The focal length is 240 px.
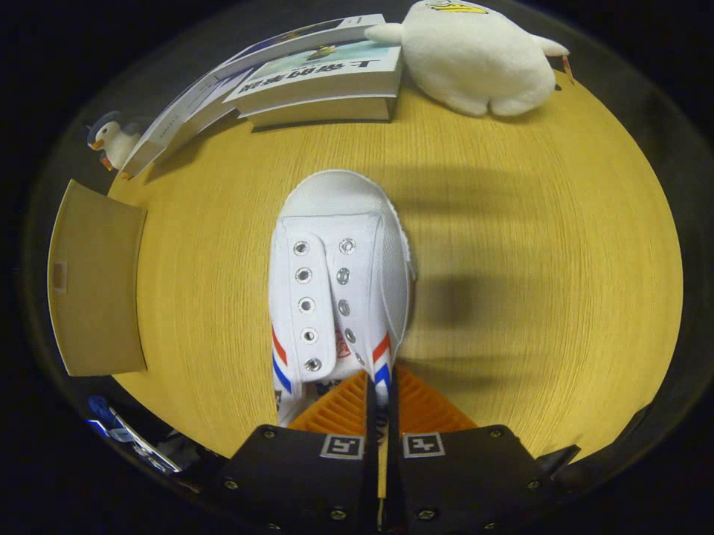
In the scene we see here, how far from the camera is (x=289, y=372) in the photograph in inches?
4.79

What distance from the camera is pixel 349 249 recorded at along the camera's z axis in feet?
0.41

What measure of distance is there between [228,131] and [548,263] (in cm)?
41.5

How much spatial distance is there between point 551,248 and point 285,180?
0.794ft

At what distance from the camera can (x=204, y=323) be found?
20.6cm

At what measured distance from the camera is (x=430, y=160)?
183 mm

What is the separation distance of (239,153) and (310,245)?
0.22m

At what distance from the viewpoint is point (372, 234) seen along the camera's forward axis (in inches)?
4.88

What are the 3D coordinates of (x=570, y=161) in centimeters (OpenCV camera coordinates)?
(21.5, -13.3, 15.5)

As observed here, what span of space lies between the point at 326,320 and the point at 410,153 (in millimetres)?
171

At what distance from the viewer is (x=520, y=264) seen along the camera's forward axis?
0.15 meters

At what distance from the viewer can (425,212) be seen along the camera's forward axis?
0.18m

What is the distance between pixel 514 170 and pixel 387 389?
218mm

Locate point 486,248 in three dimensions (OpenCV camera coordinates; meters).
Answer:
(0.094, -0.017, 0.161)

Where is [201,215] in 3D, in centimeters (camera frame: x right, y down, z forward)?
(-17.9, -6.9, 23.4)

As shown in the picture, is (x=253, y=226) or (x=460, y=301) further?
(x=253, y=226)

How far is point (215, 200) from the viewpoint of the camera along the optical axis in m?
0.23

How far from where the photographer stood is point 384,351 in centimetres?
11.9

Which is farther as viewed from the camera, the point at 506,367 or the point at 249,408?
the point at 249,408

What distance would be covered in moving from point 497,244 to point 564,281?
0.07 metres

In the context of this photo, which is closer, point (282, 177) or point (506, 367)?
point (506, 367)
